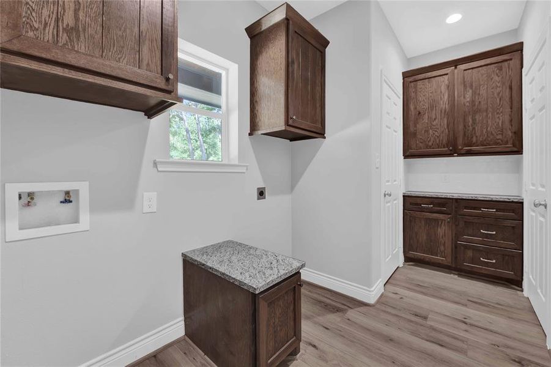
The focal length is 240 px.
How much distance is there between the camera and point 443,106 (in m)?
3.04

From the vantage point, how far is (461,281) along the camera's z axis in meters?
2.68

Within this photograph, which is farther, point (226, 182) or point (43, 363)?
point (226, 182)

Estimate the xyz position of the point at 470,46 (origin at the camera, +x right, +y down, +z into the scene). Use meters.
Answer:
(2.51, -1.76, 3.12)

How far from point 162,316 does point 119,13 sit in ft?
5.78

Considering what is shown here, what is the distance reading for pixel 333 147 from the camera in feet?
7.97

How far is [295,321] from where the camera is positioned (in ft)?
5.01

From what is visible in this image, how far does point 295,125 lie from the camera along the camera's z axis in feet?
6.82

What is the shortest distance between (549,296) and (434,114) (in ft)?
7.20

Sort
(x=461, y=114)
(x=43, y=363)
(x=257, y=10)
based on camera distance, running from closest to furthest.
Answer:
(x=43, y=363)
(x=257, y=10)
(x=461, y=114)

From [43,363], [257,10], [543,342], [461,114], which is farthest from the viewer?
[461,114]

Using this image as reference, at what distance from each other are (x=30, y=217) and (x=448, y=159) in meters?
4.21

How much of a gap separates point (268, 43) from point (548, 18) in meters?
1.99

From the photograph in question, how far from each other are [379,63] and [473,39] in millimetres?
1769

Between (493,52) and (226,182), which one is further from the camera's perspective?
(493,52)

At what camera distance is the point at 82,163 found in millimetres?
1308

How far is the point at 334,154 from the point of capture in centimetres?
242

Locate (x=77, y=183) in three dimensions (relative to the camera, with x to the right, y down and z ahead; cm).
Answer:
(-105, 0, 128)

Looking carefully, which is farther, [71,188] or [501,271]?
[501,271]

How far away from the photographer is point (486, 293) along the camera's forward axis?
2.38 m

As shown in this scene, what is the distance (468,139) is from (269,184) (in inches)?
97.2

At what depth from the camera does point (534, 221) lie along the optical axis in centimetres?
207

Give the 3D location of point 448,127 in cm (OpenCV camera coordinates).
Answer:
(215, -70, 302)
